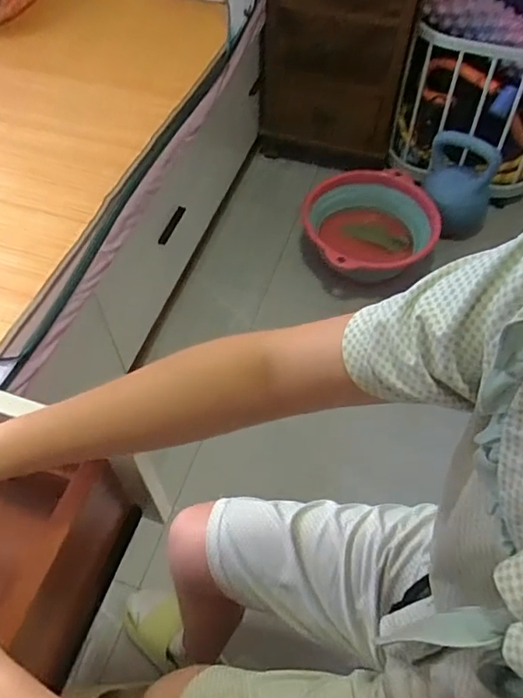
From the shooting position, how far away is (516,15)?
1.31 metres

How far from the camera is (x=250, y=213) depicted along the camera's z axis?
1.64 metres

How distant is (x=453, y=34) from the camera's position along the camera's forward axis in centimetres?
135.2

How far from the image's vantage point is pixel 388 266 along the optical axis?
1380 millimetres

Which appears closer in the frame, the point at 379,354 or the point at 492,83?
the point at 379,354

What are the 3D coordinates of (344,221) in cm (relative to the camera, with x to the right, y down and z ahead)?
(23.8, -36.5, 155.8)

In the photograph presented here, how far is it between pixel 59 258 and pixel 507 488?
79.6cm

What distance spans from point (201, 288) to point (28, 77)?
617 millimetres

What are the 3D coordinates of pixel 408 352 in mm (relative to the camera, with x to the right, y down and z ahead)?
(84, 2, 311)

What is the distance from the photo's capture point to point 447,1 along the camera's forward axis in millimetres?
1280

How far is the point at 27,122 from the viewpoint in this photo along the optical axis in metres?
1.11

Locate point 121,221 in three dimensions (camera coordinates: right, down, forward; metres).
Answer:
(-0.260, -0.236, 1.005)

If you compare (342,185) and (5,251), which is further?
(342,185)

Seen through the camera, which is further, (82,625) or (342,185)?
(342,185)

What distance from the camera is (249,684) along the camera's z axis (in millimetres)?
588

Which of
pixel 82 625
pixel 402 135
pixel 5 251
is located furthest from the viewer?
pixel 402 135

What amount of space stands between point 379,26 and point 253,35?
315 millimetres

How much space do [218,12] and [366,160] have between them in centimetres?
66.9

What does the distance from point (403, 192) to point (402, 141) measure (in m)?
0.19

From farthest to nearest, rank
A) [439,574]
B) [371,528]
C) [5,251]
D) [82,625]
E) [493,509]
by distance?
[5,251] > [371,528] > [82,625] > [439,574] > [493,509]

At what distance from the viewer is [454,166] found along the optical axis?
4.993ft

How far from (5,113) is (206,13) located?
1.867ft

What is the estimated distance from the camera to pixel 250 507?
0.67m
